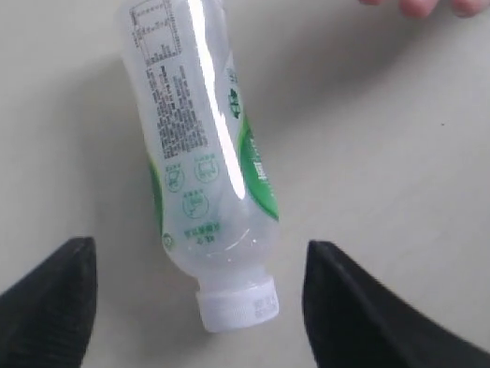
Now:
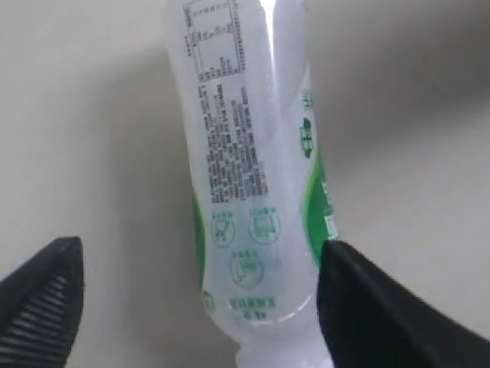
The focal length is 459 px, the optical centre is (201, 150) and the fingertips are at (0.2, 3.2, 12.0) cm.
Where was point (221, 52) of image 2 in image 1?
[161, 41]
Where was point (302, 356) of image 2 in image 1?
[247, 277]
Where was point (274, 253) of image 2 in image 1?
[216, 188]
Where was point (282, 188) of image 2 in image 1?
[218, 138]
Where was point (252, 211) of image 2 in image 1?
[196, 158]
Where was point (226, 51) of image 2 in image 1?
[165, 39]
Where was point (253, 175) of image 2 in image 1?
[194, 131]
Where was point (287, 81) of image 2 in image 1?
[214, 60]
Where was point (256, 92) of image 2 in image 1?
[191, 68]
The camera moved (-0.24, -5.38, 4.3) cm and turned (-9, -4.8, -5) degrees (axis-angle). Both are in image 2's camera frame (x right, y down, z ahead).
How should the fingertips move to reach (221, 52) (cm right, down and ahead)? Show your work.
In image 1: (161, 41)
Lens distortion: small
Corrected for the turn = (161, 41) rotated by (9, 4.8, 5) degrees = (212, -40)
Shift in y = -40 - 52 = -92 px
Pixels from centre = -40 - 150 = -190 px
Depth = (focal length × move down - pixels from centre × move ahead) / shift = (459 × (-5.38) - (-190) × 4.3) / (-92) = (-2469.42 - (-817)) / (-92) = -1652.42 / (-92) = 18.0 cm
Right of the camera = (x - centre x) × depth / focal length = (221 - 201) × 18.0 / 459 = 0.8 cm
Down from the camera = (y - centre y) × depth / focal length = (52 - 150) × 18.0 / 459 = -3.8 cm
Offset = (right, down, depth) - fingertips = (0.8, -3.8, 18.0) - (0.2, 3.2, 12.0) = (0.6, -7.0, 6.0) cm
Would closing now pinch that exact spot? no
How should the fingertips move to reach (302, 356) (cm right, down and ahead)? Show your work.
In image 1: (247, 277)
Lens distortion: small
Corrected for the turn = (247, 277) rotated by (9, 4.8, 5) degrees = (276, 208)
Shift in y = 208 - 356 = -148 px
Pixels from centre = 208 - 150 = 58 px
Depth = (focal length × move down - pixels from centre × move ahead) / shift = (459 × (-5.38) - 58 × 4.3) / (-148) = (-2469.42 - 249.4) / (-148) = -2718.82 / (-148) = 18.4 cm
Right of the camera ≈ 4.0 cm
Down from the camera ≈ 8.1 cm
Offset = (right, down, depth) - fingertips = (4.0, 8.1, 18.4) - (0.2, 3.2, 12.0) = (3.8, 4.9, 6.4) cm
Would closing now pinch that exact spot? no
